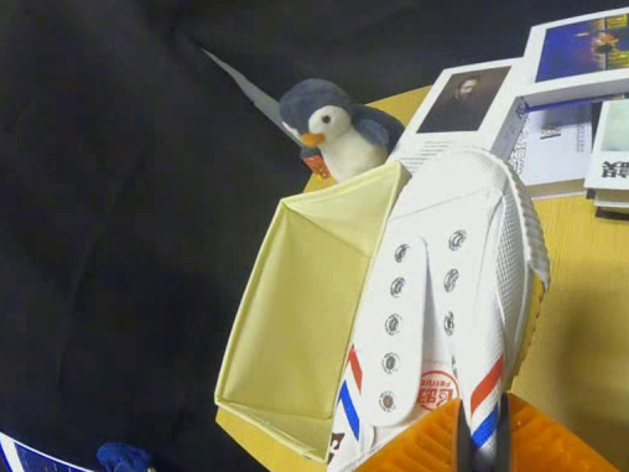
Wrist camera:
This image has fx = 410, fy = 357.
<question>Pick the farther one: point (305, 138) or point (422, 312).
A. point (422, 312)
B. point (305, 138)</question>
<answer>B</answer>
<question>Say how far point (495, 92) is from the penguin toy near (336, 130).
A. 15 in
B. 45 in
C. 9 in
D. 26 in</question>
<answer>C</answer>
<question>dist the storage box near (305, 310) to point (422, 312)?
A. 14 in
B. 7 in
C. 3 in
D. 28 in</question>
<answer>A</answer>
<question>The penguin toy near (336, 130) — depth?
A. 39 in
B. 71 in
C. 22 in</question>
<answer>C</answer>
